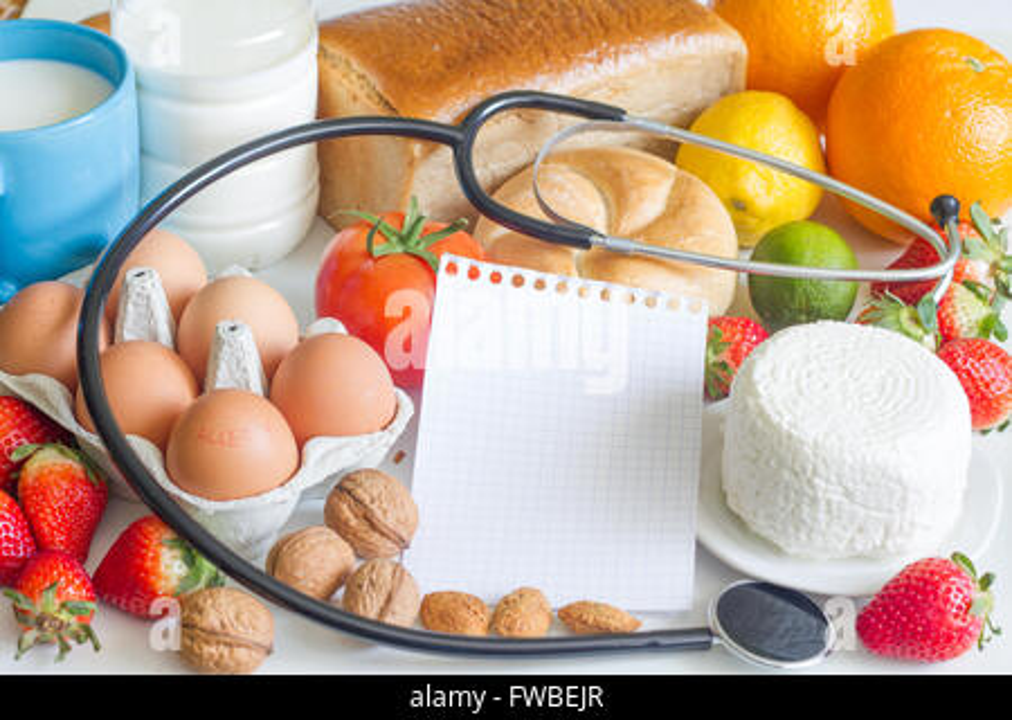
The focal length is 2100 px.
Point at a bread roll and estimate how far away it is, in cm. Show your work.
Location: (621, 214)
Opposite edges: (495, 196), (736, 244)
Apparent size = √((736 − 495)² + (244 − 196)²) = 246 px
Physical size ≈ 11.1 cm
Distance = focal length × physical size ÷ apparent size = 2100 × 11.1 ÷ 246 = 94.8 cm
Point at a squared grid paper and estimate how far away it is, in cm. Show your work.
Location: (558, 439)
Opposite edges: (540, 273), (576, 597)
Apparent size = √((576 − 540)² + (597 − 273)²) = 326 px
Physical size ≈ 13.4 cm
Distance = focal length × physical size ÷ apparent size = 2100 × 13.4 ÷ 326 = 86.3 cm
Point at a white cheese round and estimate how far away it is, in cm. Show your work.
Location: (846, 444)
Opposite edges: (729, 406), (965, 482)
Apparent size = √((965 − 729)² + (482 − 406)²) = 248 px
Physical size ≈ 9.5 cm
Distance = focal length × physical size ÷ apparent size = 2100 × 9.5 ÷ 248 = 80.4 cm
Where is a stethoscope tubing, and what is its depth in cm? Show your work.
Location: (208, 538)
Opposite edges: (266, 138), (432, 651)
Apparent size = √((432 − 266)² + (651 − 138)²) = 539 px
Physical size ≈ 19.7 cm
Distance = focal length × physical size ÷ apparent size = 2100 × 19.7 ÷ 539 = 76.8 cm
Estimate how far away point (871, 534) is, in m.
0.80
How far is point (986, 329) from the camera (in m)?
0.92
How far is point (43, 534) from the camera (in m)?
0.80
